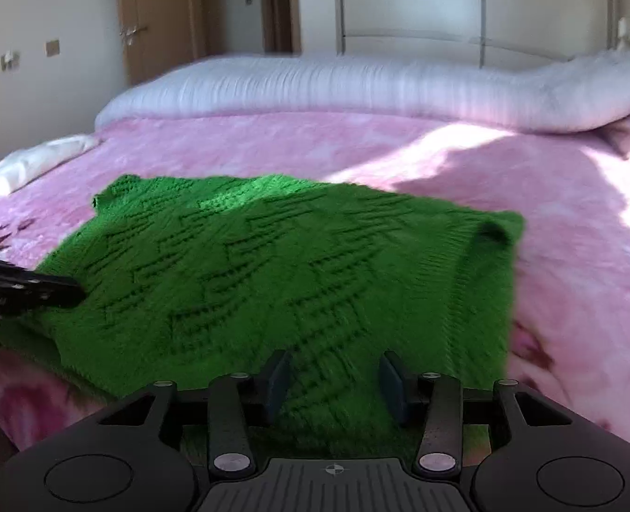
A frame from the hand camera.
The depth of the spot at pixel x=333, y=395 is 13.9 centimeters.
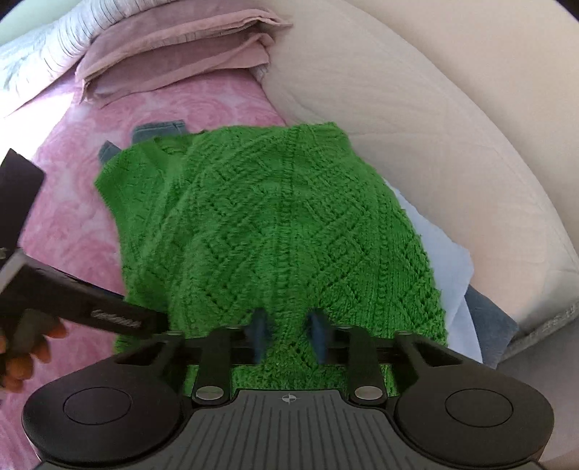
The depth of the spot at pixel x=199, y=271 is 16.2 centimeters.
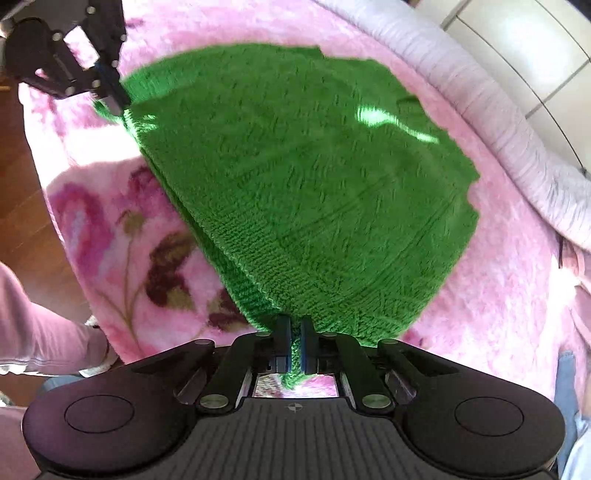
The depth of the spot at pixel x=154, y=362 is 7.1 centimeters.
